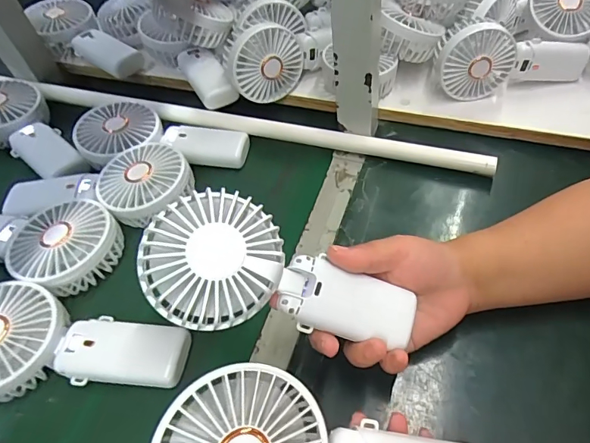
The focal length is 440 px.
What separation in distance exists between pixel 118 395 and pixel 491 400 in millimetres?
283

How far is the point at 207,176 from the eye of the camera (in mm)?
507

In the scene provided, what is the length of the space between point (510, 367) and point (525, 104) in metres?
0.31

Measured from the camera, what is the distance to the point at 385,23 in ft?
1.48

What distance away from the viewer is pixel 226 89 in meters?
0.51

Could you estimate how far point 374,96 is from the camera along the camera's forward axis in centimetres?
49.2

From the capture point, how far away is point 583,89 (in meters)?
0.47

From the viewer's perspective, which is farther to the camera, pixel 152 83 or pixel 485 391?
pixel 152 83

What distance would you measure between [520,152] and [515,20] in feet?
0.65

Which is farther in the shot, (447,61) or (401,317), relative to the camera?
(447,61)

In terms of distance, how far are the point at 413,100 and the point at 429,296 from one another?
277 mm

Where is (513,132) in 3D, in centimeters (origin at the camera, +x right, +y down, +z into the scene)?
(24.6, -10.0, 45.6)

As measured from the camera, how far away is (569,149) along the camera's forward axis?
1.464 feet

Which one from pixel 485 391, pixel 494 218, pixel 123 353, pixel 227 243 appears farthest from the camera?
pixel 494 218

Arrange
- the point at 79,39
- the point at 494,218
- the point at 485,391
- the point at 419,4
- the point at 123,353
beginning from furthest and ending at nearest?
the point at 79,39, the point at 419,4, the point at 494,218, the point at 123,353, the point at 485,391

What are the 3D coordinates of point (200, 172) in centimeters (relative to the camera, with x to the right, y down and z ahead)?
(-10.3, -5.6, 50.5)

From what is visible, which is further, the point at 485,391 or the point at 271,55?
the point at 271,55

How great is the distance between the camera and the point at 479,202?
0.43 meters

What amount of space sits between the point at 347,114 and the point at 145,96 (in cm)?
25.2

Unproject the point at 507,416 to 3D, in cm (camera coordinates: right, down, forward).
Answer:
(15.6, 14.2, 31.0)

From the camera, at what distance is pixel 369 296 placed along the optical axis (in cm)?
29.8

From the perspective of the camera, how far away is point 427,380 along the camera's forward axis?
0.33 m

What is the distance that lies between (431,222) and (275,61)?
0.25m
